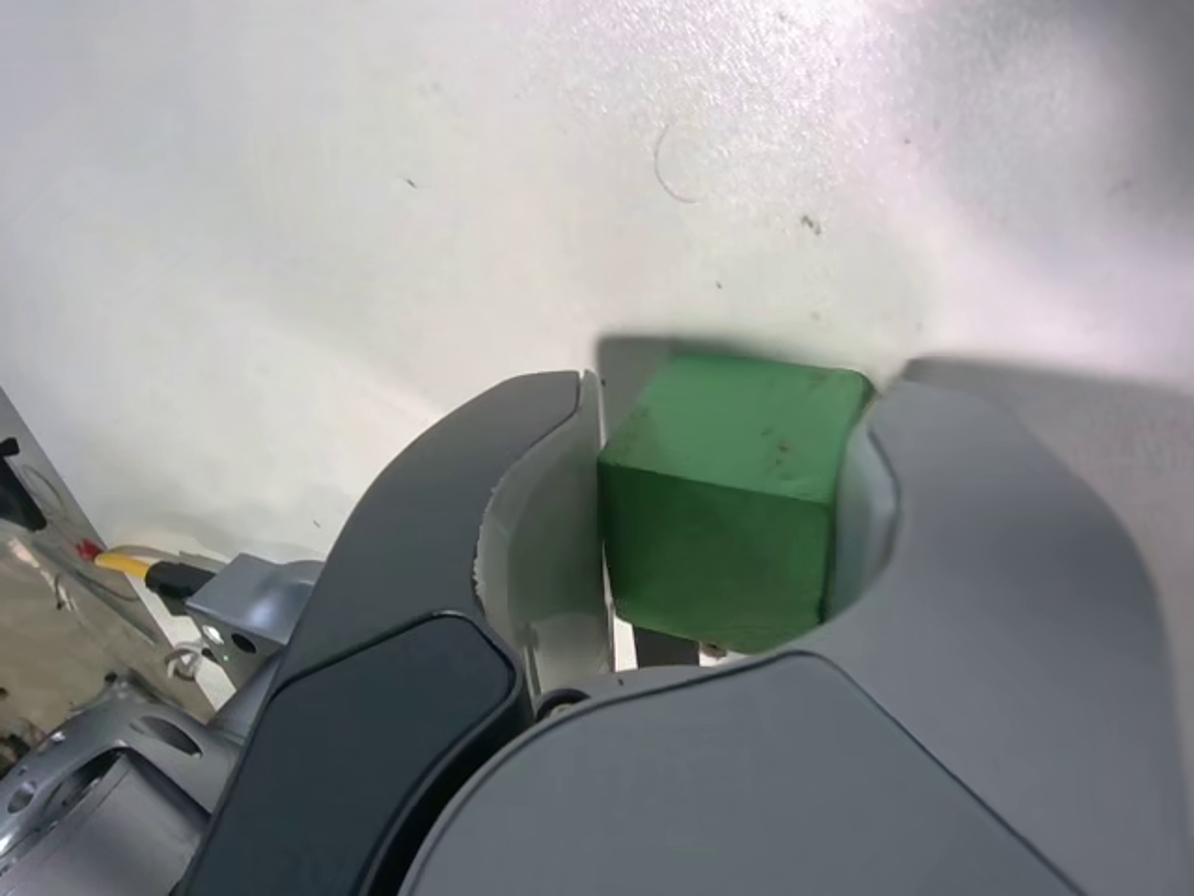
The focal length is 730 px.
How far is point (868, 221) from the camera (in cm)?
12.1
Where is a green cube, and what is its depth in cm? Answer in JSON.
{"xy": [719, 471], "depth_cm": 11.3}
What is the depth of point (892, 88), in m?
0.108
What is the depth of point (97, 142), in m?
0.190
